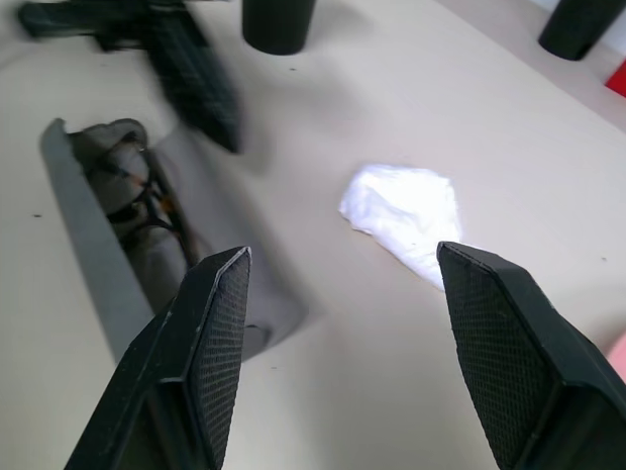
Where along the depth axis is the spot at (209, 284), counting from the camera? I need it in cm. approx. 7.4cm
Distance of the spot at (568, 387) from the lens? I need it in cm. approx. 5.7cm
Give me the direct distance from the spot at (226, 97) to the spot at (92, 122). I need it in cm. approx. 12.4cm
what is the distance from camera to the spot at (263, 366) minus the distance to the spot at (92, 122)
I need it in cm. approx. -7.5cm
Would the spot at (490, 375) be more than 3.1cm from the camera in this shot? yes
